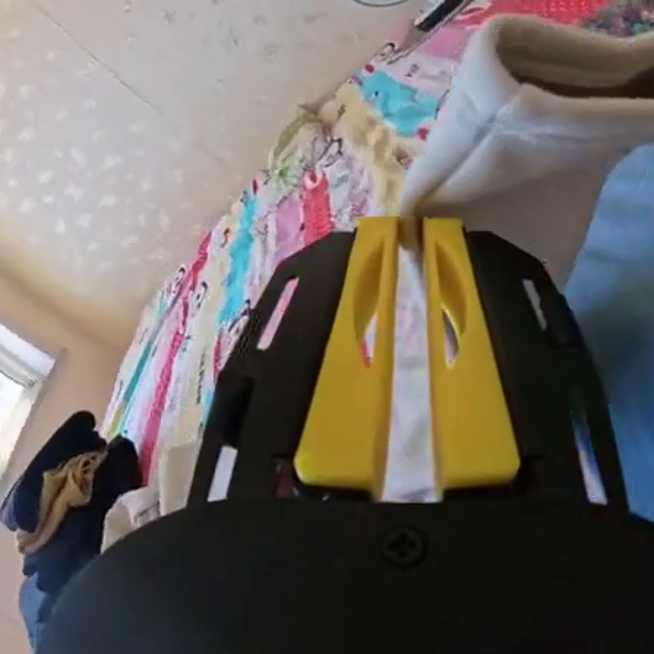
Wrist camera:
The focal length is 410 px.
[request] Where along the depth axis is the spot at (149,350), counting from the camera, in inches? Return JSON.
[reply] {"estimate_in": 62.7}
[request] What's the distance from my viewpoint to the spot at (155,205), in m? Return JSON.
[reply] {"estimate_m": 1.831}
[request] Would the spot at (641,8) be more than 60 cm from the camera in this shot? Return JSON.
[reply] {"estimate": false}
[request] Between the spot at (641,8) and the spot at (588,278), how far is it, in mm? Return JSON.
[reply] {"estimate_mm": 365}
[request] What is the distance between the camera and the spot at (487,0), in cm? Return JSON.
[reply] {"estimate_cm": 79.9}
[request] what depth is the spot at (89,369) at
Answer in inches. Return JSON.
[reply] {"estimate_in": 85.2}
